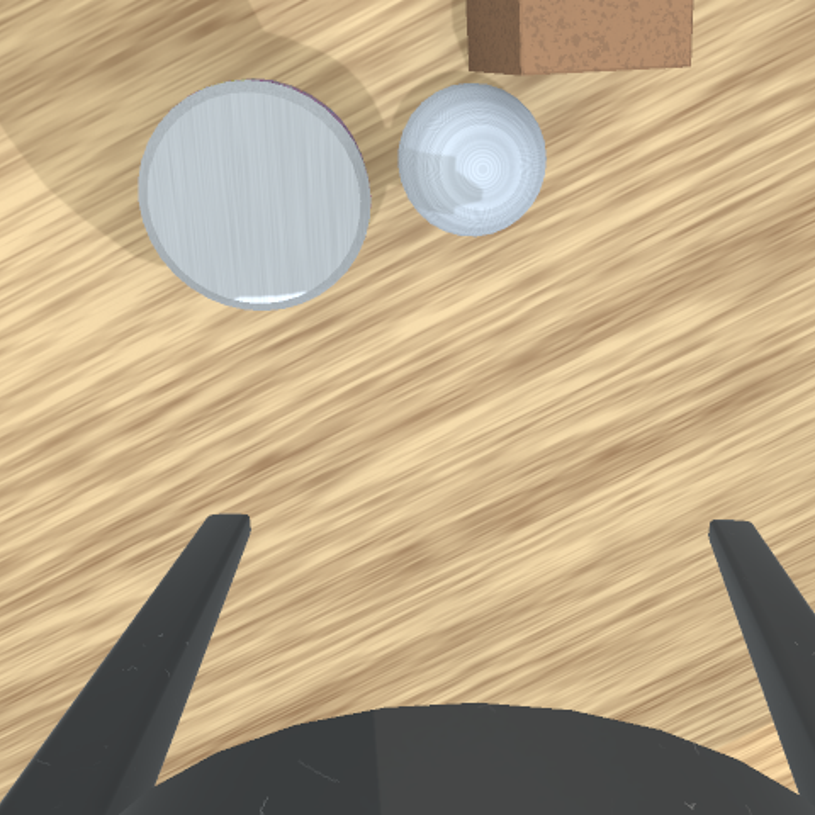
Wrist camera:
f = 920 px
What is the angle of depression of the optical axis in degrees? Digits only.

69

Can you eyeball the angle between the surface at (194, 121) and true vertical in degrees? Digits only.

89

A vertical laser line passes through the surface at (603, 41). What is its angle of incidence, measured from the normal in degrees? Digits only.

0

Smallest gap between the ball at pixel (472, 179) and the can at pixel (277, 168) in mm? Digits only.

12

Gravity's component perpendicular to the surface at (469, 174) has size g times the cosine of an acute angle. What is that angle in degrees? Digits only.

10

